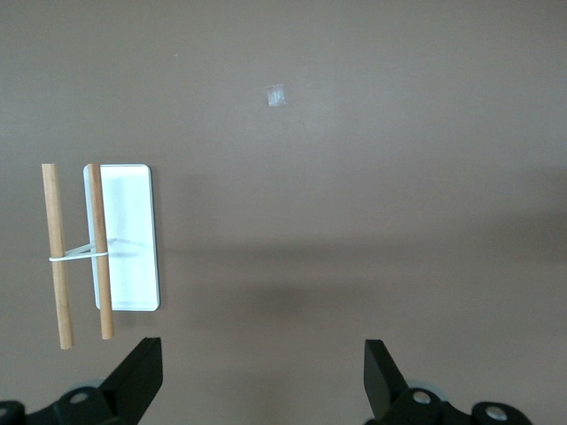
**From where the camera stands, is point x=552, y=158 or point x=223, y=411 closer? Reply in plain English.**
Point x=552, y=158 is in front.

**Order the white tray near x=133, y=266 and point x=147, y=399 by distance to the camera: which is closest? Reply in plain English.**
Looks like point x=147, y=399.

**Compute the depth of point x=210, y=147 in camera coordinates. Reply in plain English.**
Approximately 533 mm.

**how far away is point x=552, y=158 from the white tray near x=133, y=266
Reply in plain English.**
It's about 669 mm.

